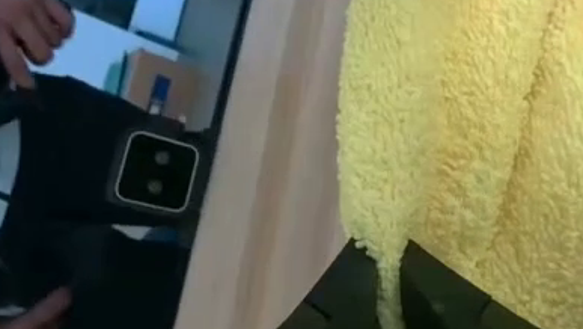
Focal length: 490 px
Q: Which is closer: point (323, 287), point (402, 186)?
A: point (323, 287)
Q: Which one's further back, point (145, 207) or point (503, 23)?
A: point (145, 207)
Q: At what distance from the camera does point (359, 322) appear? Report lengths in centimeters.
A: 6.6 cm
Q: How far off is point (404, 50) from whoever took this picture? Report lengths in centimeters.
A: 11.5 cm
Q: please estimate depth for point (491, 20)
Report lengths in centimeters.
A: 11.4 cm
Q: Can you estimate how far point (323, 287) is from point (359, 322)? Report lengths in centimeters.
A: 1.3 cm
